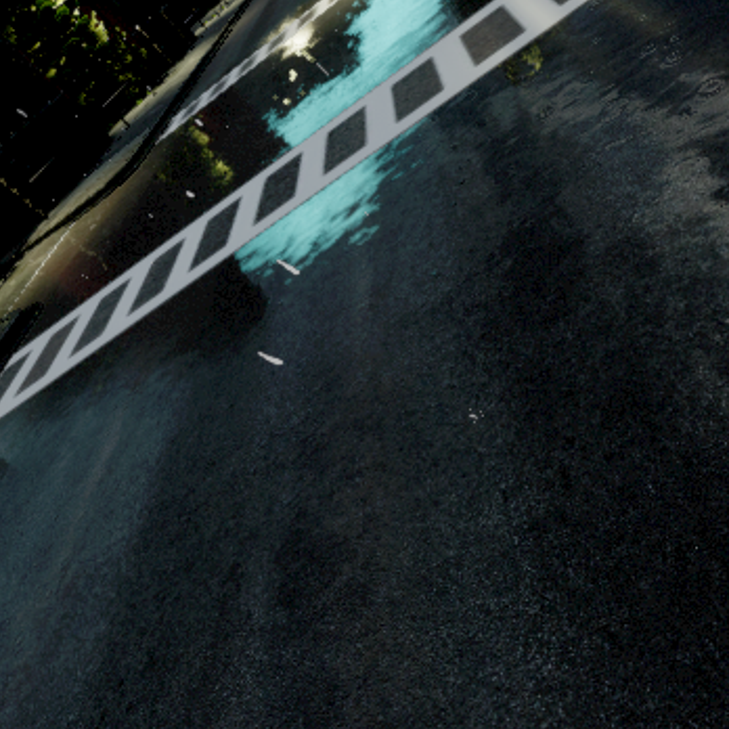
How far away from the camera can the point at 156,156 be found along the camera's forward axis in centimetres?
2250

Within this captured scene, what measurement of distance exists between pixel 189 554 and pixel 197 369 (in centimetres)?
290

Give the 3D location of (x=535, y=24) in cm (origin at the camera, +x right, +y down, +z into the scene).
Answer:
(236, -474, 867)

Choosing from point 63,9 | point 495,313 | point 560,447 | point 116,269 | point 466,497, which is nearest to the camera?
point 560,447

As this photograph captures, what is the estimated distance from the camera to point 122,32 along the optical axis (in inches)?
1628

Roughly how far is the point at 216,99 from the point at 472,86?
1651 centimetres

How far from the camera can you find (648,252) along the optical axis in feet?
14.6

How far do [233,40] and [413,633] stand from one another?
3548cm

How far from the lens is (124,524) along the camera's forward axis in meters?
6.94

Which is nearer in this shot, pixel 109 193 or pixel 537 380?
pixel 537 380

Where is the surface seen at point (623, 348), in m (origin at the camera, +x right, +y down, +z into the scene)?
(1.63, -0.10, 4.07)

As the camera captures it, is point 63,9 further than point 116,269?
Yes

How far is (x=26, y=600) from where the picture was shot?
726 cm

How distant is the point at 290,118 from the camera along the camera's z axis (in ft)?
46.3

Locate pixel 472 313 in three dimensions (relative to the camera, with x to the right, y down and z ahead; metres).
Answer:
(0.89, -0.43, 5.37)

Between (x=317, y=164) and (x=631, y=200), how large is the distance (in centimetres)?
674

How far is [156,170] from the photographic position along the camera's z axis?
2041 cm

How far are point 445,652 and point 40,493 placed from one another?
679 centimetres

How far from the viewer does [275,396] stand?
6621 mm

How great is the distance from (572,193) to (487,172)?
147 cm

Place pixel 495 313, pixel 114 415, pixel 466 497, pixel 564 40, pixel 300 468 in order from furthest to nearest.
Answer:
pixel 114 415 > pixel 564 40 > pixel 300 468 > pixel 495 313 > pixel 466 497

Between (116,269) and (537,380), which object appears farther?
(116,269)

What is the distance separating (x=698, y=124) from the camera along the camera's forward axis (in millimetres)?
4947
